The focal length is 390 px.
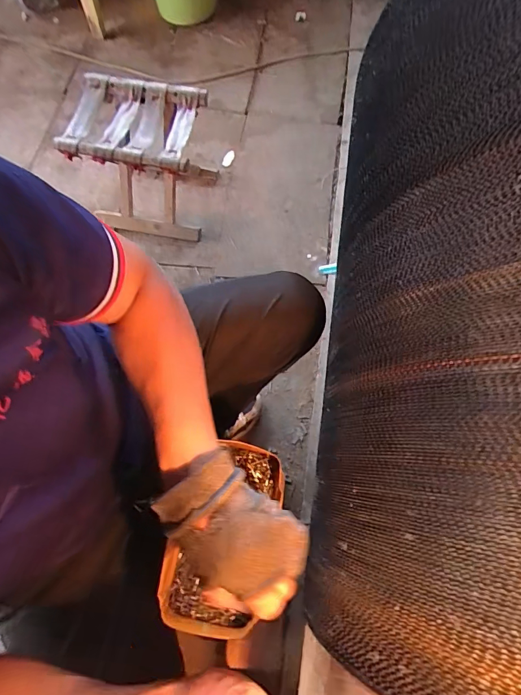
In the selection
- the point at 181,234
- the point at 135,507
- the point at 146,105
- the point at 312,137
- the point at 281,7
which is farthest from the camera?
the point at 281,7

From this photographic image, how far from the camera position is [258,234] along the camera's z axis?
3.591 ft

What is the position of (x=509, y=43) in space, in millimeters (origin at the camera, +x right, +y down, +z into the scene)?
(267, -326, 421)

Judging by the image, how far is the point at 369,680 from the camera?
1.048ft

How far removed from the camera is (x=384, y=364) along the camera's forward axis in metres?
0.407

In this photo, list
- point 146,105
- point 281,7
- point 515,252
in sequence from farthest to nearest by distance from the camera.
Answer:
point 281,7
point 146,105
point 515,252

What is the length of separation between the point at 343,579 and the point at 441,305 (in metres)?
0.280

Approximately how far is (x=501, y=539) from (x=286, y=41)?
171.1cm

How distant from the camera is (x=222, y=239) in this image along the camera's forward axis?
1.092 metres

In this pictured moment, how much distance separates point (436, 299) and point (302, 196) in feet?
2.719

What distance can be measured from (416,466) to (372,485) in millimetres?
53

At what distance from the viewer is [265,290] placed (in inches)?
24.46

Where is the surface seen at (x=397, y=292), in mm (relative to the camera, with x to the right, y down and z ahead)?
(147, -58, 421)

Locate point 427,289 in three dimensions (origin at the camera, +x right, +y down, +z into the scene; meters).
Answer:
(0.166, -0.058, 0.390)

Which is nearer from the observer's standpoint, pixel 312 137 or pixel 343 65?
pixel 312 137

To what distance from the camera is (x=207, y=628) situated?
0.448 m

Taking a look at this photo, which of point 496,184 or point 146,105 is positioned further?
point 146,105

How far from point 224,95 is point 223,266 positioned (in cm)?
55.7

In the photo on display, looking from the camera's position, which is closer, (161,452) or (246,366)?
(161,452)

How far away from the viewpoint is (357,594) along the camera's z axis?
0.358 meters

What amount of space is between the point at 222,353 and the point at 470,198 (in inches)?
13.91

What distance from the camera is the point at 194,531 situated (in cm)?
32.9

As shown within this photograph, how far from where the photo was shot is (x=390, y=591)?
328mm
